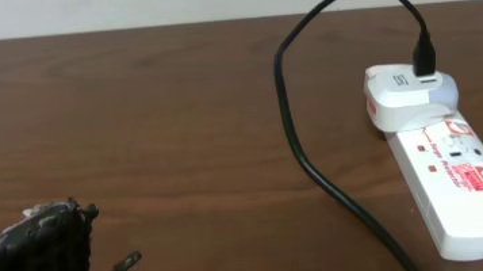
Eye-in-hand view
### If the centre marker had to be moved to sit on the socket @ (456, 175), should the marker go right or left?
Right

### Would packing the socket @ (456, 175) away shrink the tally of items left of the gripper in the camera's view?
No

